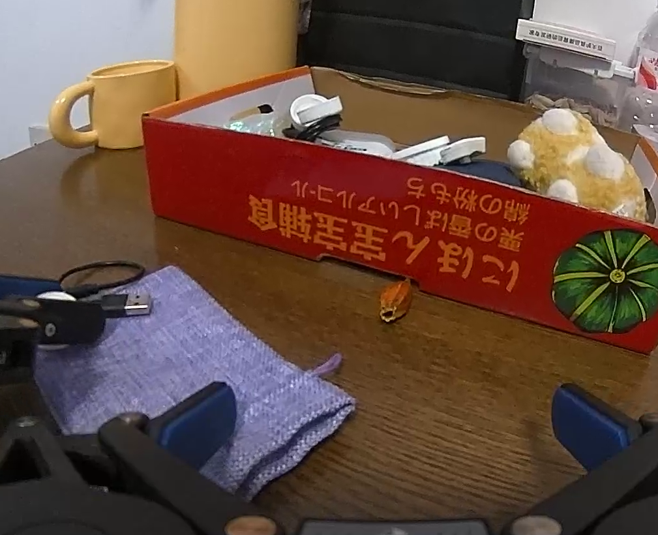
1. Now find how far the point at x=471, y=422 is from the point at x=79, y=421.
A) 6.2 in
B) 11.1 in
A) 6.2 in
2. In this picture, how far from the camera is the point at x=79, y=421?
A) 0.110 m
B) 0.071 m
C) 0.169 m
C) 0.169 m
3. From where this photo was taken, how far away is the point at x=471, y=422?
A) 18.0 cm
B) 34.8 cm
A) 18.0 cm
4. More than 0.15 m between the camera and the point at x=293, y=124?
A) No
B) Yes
B) Yes
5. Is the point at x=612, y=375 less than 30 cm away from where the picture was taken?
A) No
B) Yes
B) Yes
